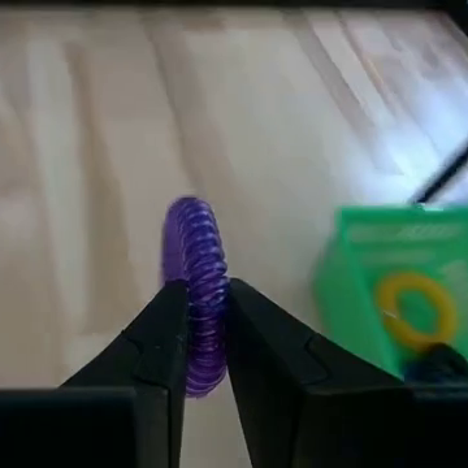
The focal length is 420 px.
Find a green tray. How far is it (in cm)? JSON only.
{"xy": [456, 245], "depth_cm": 26.0}
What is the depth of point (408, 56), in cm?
41.0
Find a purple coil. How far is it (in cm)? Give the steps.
Position in the image: (194, 264)
Edge pixels: (179, 199), (218, 384)
Size in the image = √((218 − 179)² + (384 − 199)²) = 189 px
True size ≈ 4.8 cm
Depth = focal length × true size ÷ size in the image = 420 × 4.8 ÷ 189 = 10.7 cm
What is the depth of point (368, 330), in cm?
19.4
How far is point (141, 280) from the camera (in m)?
0.24
